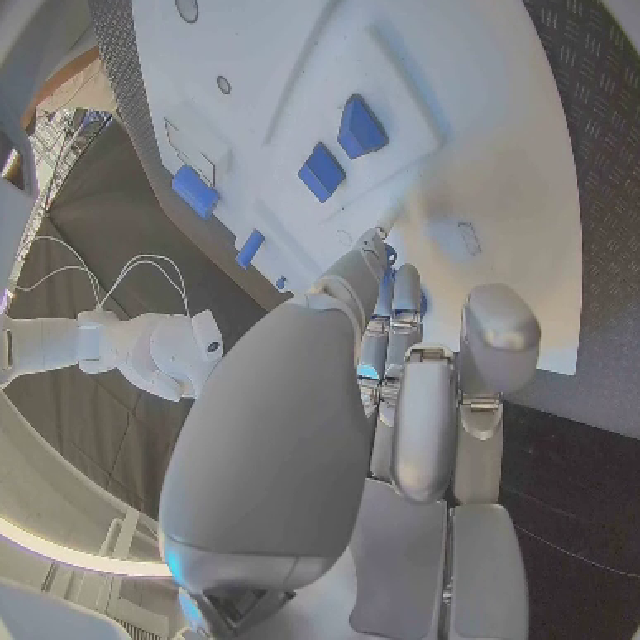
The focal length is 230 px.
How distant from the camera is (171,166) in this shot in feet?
0.908

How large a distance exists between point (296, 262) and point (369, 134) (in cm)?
17.0

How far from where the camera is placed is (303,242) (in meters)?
0.230

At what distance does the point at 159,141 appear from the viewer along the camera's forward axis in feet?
0.797

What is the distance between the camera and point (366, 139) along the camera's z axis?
0.293 feet

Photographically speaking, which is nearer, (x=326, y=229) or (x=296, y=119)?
(x=296, y=119)

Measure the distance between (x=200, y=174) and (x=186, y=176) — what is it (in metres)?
0.026

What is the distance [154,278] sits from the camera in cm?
101.0

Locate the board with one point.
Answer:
(424, 47)

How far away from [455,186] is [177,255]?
1.235 meters

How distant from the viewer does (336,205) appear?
15.8 cm

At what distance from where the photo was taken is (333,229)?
0.605ft

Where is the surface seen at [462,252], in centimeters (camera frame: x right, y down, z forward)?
(8.7, -3.5, 12.0)

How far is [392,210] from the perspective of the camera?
0.133 metres

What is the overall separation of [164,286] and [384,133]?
1.266 m

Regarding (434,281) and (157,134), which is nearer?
(434,281)

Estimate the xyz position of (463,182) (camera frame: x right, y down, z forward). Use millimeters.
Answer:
(70, -56, 90)

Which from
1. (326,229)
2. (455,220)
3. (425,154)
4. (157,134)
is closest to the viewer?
(425,154)
